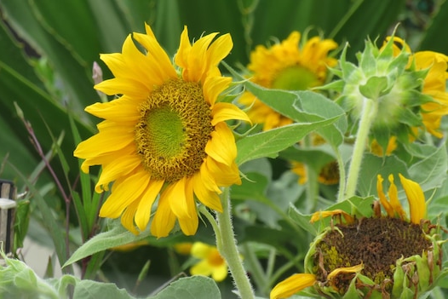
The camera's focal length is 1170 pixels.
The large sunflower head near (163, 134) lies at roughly 1033 mm from the camera.
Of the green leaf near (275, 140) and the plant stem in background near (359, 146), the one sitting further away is the plant stem in background.
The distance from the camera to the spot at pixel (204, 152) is 981 mm.
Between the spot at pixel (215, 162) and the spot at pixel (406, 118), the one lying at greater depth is the spot at pixel (406, 118).
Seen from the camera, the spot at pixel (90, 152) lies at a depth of 1003 mm.
